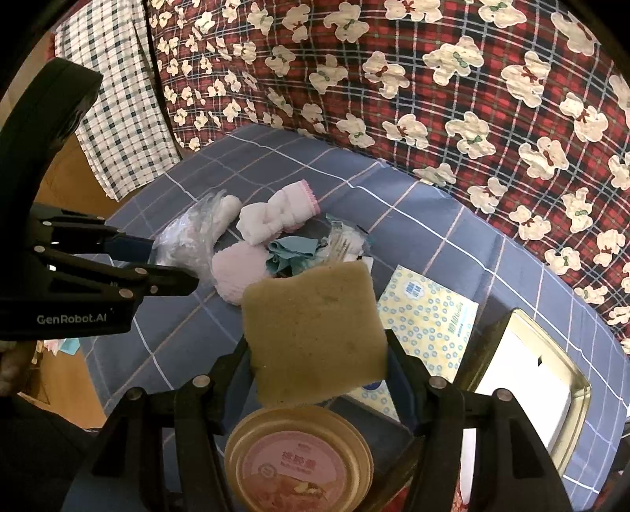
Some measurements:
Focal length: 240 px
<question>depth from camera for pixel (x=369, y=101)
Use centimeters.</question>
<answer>Somewhere near 30.2 centimeters.</answer>
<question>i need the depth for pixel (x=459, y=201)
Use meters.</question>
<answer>About 0.341 meters from the camera.</answer>
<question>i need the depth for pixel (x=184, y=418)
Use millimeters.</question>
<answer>It's roughly 54 millimeters from the lens.</answer>
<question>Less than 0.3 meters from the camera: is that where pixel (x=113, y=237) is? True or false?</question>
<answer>True.</answer>
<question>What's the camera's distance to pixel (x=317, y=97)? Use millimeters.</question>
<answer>Roughly 350 millimeters.</answer>
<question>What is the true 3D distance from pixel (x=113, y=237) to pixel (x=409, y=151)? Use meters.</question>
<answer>0.398 meters</answer>
